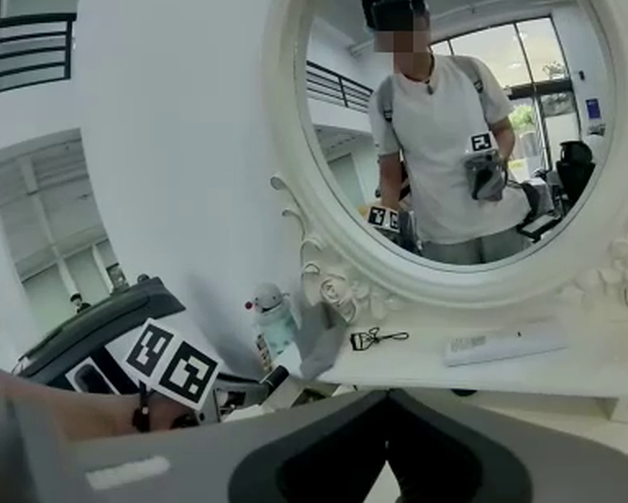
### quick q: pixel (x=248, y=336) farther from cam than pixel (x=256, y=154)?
Yep

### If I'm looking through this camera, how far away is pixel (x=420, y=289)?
34.8 cm

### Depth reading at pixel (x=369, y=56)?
393.4 cm

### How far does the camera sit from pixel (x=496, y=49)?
245.7 cm

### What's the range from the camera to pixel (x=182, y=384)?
24.3 cm

